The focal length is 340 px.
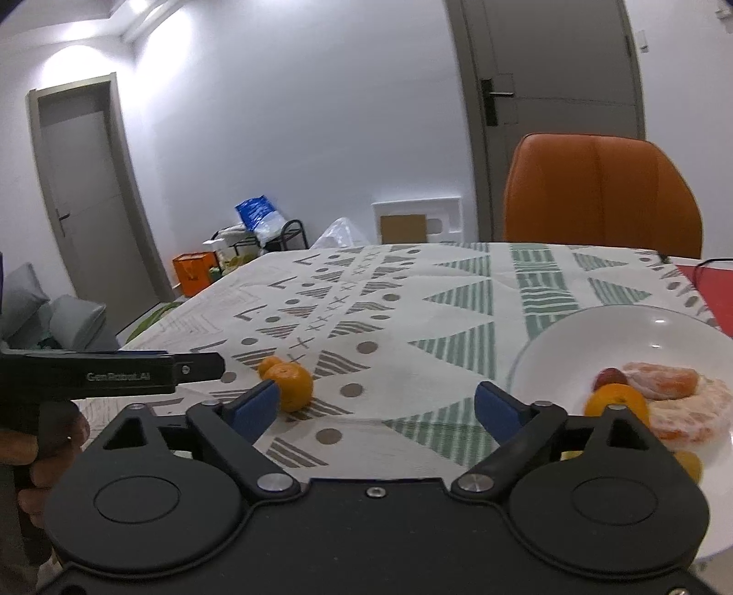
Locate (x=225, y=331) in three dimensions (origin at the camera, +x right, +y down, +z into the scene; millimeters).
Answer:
(-172, 34, 363)

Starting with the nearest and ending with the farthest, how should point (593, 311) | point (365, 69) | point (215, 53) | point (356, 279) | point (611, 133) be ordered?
point (593, 311) → point (356, 279) → point (611, 133) → point (365, 69) → point (215, 53)

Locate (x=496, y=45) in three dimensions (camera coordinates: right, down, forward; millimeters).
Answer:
(539, -1153, 1146)

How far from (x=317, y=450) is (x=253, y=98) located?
2042 millimetres

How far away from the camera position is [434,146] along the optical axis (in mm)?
1495

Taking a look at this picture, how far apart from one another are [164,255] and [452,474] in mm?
2864

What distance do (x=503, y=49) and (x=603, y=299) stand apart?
145.6 cm

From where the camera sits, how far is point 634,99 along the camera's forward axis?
39.81 inches

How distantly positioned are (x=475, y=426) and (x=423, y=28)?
1.695 meters

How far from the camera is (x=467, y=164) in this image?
58.54 inches

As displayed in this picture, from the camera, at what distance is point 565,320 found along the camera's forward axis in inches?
8.62

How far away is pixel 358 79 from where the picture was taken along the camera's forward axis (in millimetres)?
1439

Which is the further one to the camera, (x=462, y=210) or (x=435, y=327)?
(x=462, y=210)

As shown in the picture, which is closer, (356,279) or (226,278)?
(356,279)

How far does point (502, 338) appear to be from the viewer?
0.273 m

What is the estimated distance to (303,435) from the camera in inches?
8.67

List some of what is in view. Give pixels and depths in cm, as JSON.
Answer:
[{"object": "small red fruit", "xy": [610, 376], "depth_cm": 17.6}, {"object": "white bowl", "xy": [596, 334], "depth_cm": 21.3}]

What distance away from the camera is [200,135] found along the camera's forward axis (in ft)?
6.139
